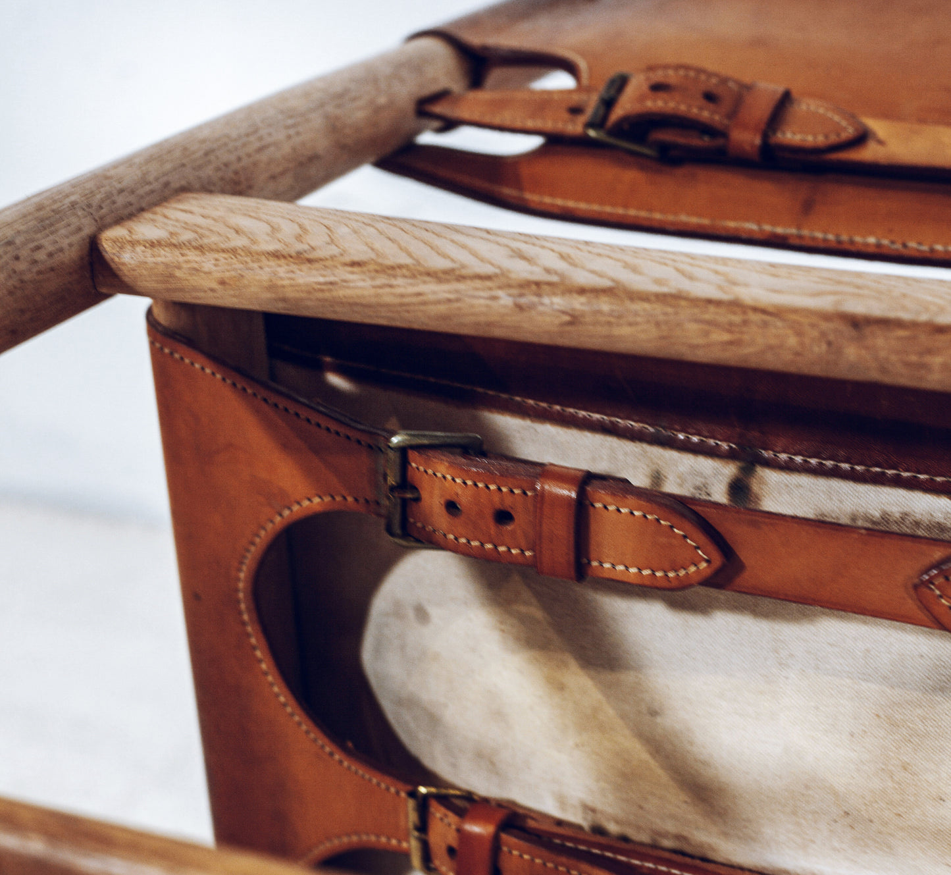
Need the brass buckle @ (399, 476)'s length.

3.5 centimetres

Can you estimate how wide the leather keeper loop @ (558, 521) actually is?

1.3 centimetres

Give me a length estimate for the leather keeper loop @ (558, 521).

3.4 centimetres

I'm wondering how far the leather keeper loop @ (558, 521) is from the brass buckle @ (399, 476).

5.4 centimetres

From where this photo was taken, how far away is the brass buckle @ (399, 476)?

45.4 centimetres

